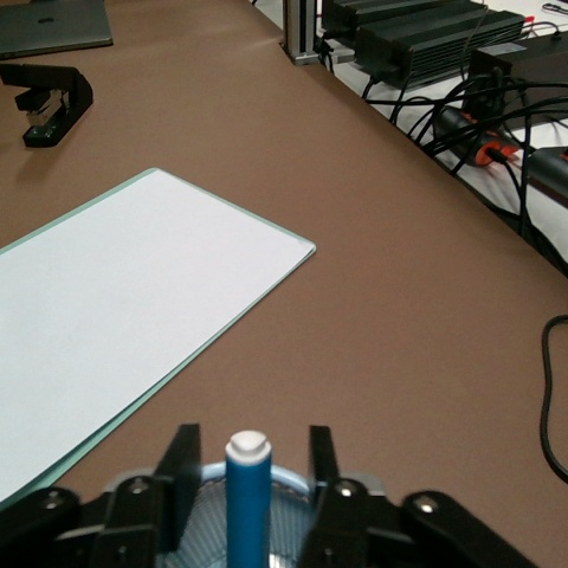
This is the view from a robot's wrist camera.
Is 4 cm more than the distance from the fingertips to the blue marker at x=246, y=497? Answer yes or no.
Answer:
Yes.
